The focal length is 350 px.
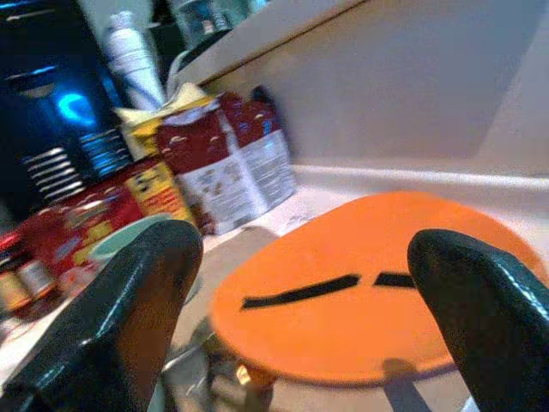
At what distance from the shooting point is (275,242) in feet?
1.216

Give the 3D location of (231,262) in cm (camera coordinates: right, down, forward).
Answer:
(-5.3, 6.3, 39.4)

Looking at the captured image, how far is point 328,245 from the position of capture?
1.105ft

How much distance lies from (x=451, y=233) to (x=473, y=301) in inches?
0.83

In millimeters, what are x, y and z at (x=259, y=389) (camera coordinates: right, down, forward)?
(-12, 115, 217)

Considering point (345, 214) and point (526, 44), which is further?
point (345, 214)

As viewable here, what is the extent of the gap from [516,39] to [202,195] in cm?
35.9

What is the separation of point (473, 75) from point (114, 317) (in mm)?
291

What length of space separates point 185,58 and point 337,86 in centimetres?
39.7

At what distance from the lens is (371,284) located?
26.7cm

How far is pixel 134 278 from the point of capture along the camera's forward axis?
2.61 inches

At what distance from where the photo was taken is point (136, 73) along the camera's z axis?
612 millimetres

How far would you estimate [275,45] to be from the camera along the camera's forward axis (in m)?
0.413

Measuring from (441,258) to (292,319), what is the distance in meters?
0.190

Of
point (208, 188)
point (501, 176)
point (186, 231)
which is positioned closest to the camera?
point (186, 231)

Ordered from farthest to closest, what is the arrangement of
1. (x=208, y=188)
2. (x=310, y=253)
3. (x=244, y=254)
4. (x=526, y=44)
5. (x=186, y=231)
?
1. (x=208, y=188)
2. (x=244, y=254)
3. (x=310, y=253)
4. (x=526, y=44)
5. (x=186, y=231)

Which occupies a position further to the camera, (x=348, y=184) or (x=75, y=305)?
(x=348, y=184)

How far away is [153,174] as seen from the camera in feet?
1.446

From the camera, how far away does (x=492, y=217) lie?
28.5 cm

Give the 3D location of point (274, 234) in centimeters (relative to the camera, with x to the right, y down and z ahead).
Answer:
(-0.5, 3.3, 41.0)

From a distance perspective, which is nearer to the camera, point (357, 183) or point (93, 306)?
point (93, 306)

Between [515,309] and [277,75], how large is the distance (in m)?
0.449

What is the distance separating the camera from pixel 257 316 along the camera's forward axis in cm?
27.3
